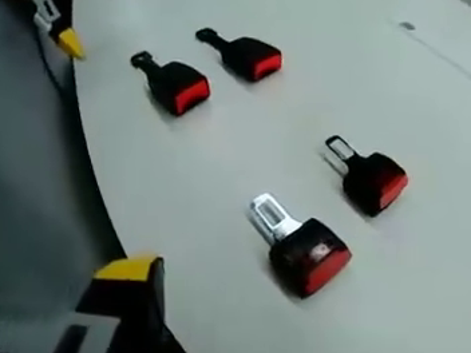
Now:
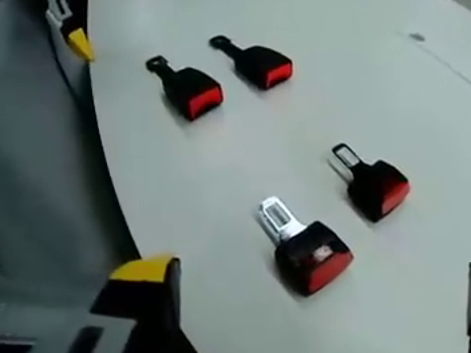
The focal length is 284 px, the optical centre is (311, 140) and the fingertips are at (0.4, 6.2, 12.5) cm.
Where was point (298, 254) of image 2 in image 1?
[293, 253]
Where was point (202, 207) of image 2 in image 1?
[191, 207]
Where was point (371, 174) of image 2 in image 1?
[367, 167]
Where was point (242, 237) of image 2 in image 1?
[234, 236]
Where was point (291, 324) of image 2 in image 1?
[287, 326]
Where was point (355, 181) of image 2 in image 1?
[350, 174]
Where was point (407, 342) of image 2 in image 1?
[411, 341]
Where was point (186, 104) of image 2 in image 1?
[172, 100]
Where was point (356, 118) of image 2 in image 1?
[350, 106]
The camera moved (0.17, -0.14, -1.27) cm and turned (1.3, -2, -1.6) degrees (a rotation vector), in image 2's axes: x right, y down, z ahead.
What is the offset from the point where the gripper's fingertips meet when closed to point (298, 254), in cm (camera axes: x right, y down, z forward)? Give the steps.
Match in image 1: (293, 253)
Lens distortion: small
Corrected for the turn = (293, 253) rotated by (-1.3, 2, 1.6) degrees = (300, 260)
Shift in y = 260 − 254 = 6 px, too small to triangulate
Depth by eye ≈ 19.7 cm
Right of the camera ≈ -1.0 cm
Down from the camera ≈ 8.4 cm
From the fingertips = (right, down, depth) − fingertips = (-1.0, 8.4, 19.7) − (0.4, 6.2, 12.5) = (-1.4, 2.2, 7.2) cm
If I closed now, would that point be between the fingertips? no
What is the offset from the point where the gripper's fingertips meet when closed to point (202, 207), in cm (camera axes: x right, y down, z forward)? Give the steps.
Match in image 1: (191, 207)
Lens distortion: too large to triangulate
Depth by eye ≈ 23.5 cm
Right of the camera ≈ -9.7 cm
Down from the camera ≈ 6.0 cm
From the fingertips = (right, down, depth) − fingertips = (-9.7, 6.0, 23.5) − (0.4, 6.2, 12.5) = (-10.1, -0.2, 11.0) cm
If I closed now, would that point be between the fingertips? no
